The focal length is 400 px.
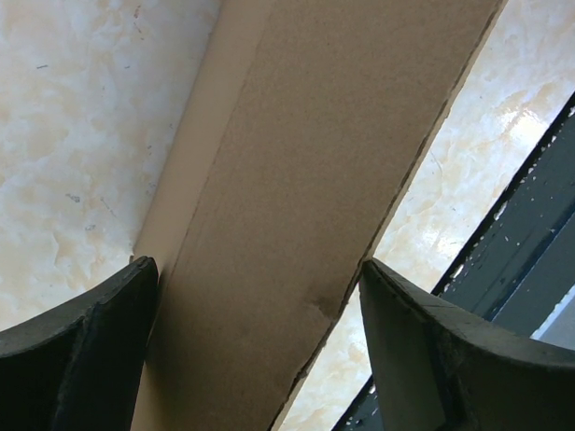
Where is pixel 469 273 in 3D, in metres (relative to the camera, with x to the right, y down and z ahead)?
(0.166, 0.053, 0.379)

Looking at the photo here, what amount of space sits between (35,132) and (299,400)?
0.33 meters

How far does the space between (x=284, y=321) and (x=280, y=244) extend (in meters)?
0.02

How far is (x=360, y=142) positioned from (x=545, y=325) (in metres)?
0.40

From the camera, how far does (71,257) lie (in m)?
0.30

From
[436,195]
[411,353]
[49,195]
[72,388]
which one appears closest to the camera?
[72,388]

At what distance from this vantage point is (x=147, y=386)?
12.8 centimetres

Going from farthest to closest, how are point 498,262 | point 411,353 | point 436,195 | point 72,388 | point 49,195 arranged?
point 498,262 > point 436,195 > point 49,195 > point 411,353 > point 72,388

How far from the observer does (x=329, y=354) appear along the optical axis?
38.2cm

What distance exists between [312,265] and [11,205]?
0.27 meters

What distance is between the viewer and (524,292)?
1.290ft

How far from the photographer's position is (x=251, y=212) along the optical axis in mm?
109

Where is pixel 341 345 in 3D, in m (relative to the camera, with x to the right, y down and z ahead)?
(0.049, 0.122, 0.381)

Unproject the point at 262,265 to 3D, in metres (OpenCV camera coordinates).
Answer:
(-0.007, 0.013, 0.109)

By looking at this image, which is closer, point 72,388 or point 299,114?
point 72,388

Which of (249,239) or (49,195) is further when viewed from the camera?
(49,195)

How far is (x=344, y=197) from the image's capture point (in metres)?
0.11

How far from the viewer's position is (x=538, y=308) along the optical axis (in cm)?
40.3

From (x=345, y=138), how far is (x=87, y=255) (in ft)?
0.86

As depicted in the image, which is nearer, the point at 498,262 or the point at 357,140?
the point at 357,140

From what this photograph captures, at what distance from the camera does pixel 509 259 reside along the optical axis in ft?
1.25

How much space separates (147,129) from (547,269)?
1.225ft

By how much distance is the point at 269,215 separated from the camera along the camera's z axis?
10.9 cm
